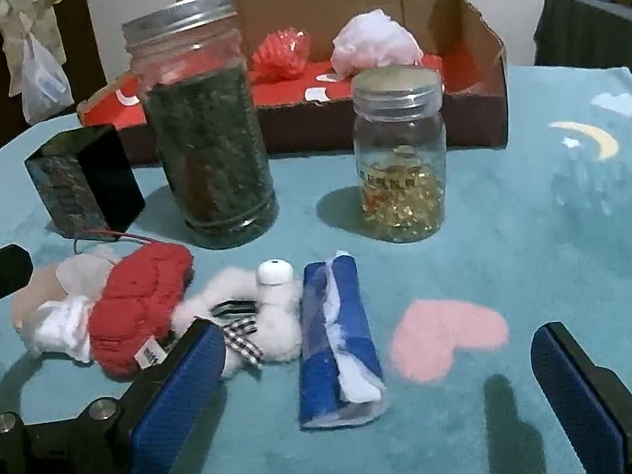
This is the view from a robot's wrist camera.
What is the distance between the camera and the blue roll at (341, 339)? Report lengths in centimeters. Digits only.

12.6

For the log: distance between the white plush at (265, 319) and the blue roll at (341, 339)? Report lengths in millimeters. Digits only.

33

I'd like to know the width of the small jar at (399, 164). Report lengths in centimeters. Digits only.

4.2

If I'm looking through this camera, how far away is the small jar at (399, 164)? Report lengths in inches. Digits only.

6.7

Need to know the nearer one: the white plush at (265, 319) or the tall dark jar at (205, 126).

white plush

